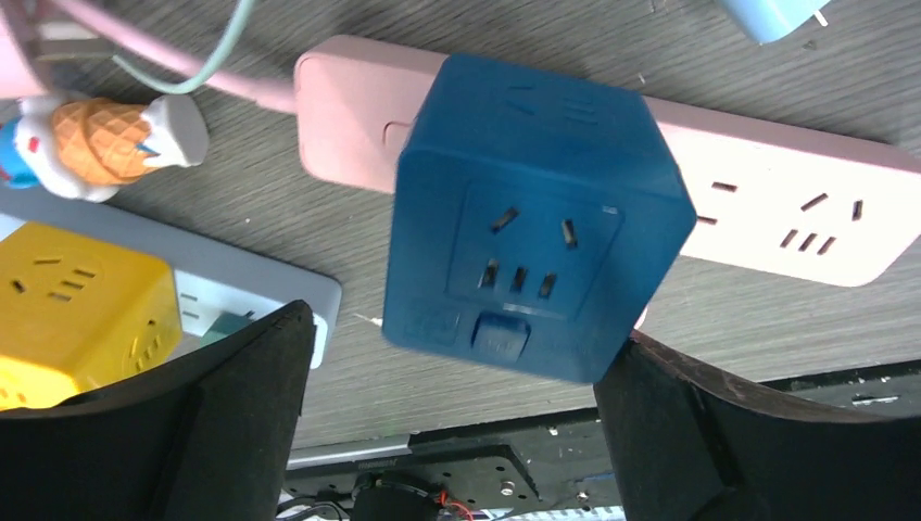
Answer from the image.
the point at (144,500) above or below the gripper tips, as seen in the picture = Below
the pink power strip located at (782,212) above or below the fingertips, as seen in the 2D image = Above
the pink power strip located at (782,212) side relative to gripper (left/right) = Right
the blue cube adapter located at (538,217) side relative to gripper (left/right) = Right
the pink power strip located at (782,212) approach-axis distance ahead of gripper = 2.5 centimeters
